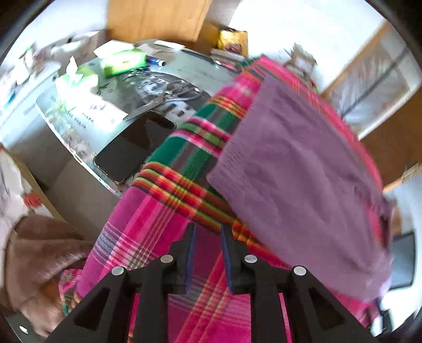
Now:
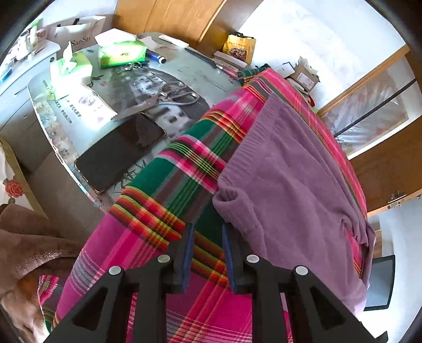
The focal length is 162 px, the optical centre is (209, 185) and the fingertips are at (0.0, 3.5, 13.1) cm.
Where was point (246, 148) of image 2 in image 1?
[247, 121]
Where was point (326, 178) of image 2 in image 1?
[332, 147]
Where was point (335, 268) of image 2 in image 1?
[354, 235]
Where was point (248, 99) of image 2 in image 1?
[246, 83]
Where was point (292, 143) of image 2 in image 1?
[293, 117]
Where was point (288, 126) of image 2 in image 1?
[287, 103]
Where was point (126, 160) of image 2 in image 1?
[142, 153]
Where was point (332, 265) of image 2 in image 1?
[351, 232]
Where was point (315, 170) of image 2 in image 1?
[320, 139]
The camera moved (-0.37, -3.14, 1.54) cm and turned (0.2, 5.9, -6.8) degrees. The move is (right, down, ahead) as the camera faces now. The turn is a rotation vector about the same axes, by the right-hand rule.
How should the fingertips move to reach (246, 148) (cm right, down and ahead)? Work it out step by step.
In image 1: (247, 121)
Lens distortion: too large to triangulate
Depth: about 17.2 cm
Right of the camera = (x - centre x) * depth / focal length = (246 - 209) * 17.2 / 162 = 3.9 cm
Down from the camera = (y - centre y) * depth / focal length = (148 - 185) * 17.2 / 162 = -3.9 cm
Offset = (right, down, depth) - fingertips = (3.9, -3.9, 17.2) - (0.0, 3.5, 13.1) = (3.9, -7.4, 4.1) cm
Between the fingers? no
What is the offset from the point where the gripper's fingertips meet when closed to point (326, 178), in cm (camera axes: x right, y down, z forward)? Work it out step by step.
In image 1: (332, 147)
Lens distortion: too large to triangulate
Depth: about 22.7 cm
Right of the camera: about 20.2 cm
Down from the camera: about -1.1 cm
Offset = (right, down, depth) - fingertips = (20.2, -1.1, 22.7) - (0.0, 3.5, 13.1) = (20.2, -4.6, 9.6) cm
Between the fingers? no
